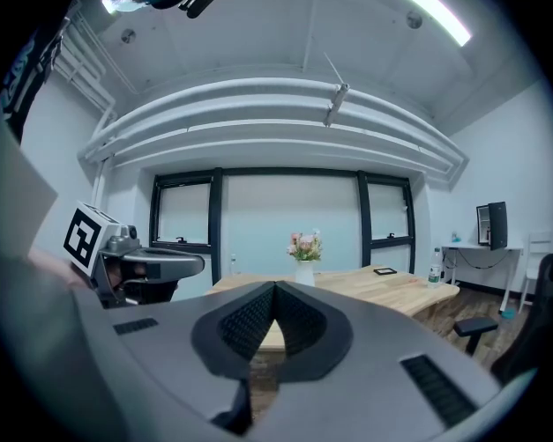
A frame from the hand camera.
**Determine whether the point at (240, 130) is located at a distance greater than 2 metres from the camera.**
no

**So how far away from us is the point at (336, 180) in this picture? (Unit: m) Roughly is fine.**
1.5 metres

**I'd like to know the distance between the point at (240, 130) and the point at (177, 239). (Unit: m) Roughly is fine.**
1.4 metres

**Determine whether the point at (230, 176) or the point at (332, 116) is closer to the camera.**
the point at (332, 116)

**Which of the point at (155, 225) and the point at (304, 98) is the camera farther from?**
the point at (155, 225)

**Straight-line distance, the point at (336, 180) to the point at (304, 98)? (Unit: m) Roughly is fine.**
1.0 metres

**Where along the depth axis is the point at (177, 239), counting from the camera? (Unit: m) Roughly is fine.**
1.4 metres

